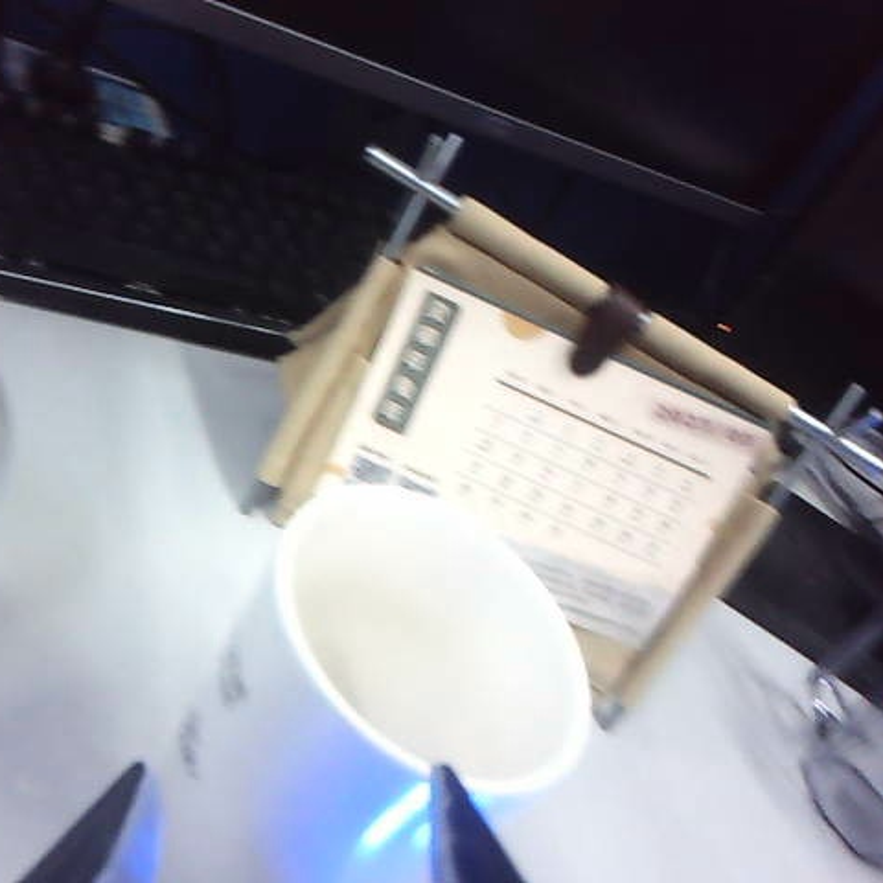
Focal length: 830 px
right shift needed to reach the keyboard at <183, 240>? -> nope
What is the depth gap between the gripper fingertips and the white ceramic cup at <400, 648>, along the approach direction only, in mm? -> 127 mm
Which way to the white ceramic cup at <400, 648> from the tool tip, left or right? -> right
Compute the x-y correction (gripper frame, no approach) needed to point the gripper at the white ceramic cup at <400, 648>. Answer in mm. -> 16 mm right / 97 mm down
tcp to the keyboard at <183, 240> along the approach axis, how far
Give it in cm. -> 36.8 cm
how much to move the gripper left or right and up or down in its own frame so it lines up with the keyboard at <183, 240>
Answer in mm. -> 93 mm left / 39 mm down
